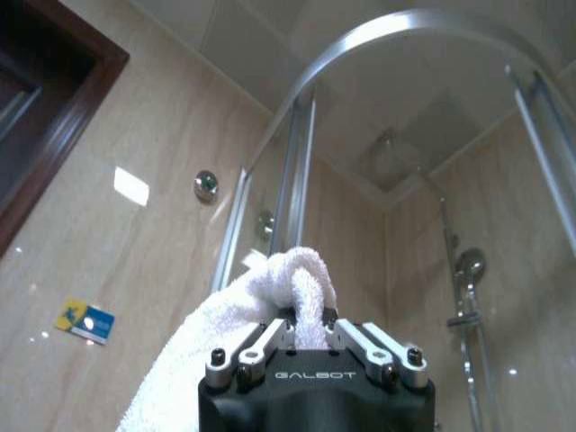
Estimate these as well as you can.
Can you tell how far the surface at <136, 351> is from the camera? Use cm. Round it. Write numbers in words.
seventy-nine centimetres
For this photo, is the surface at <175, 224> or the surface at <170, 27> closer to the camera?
the surface at <175, 224>
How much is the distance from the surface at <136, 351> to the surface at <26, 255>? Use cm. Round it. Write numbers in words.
thirty-three centimetres
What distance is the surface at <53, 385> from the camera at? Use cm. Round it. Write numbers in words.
sixty-eight centimetres
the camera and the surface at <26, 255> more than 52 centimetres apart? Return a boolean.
true
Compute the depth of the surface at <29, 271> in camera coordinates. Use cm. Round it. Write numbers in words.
seventy-three centimetres
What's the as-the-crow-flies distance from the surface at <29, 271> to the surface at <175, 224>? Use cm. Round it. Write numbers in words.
thirty-eight centimetres
